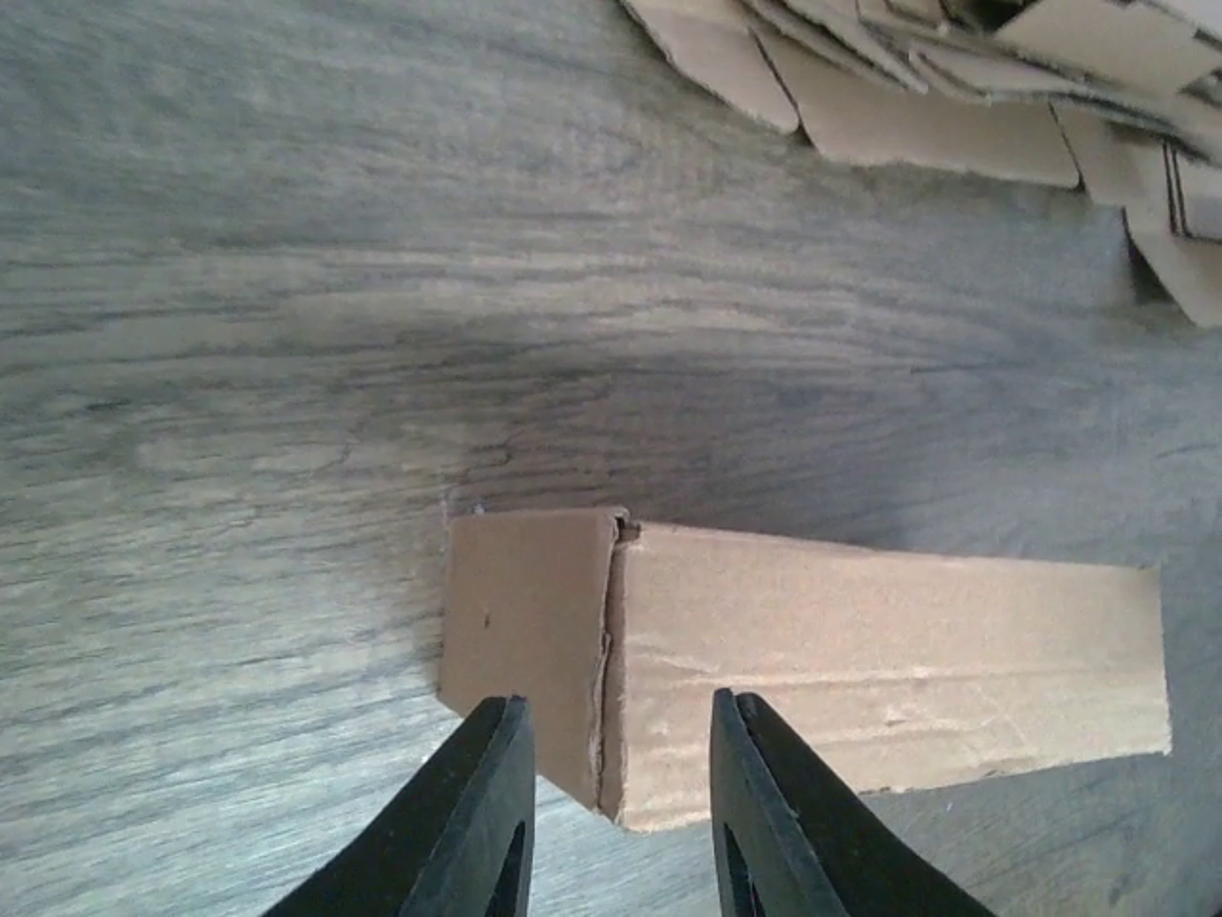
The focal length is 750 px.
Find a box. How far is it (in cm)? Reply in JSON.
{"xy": [923, 669], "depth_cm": 16.2}
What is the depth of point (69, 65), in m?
0.170
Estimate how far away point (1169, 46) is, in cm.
31.0
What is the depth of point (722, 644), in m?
0.137
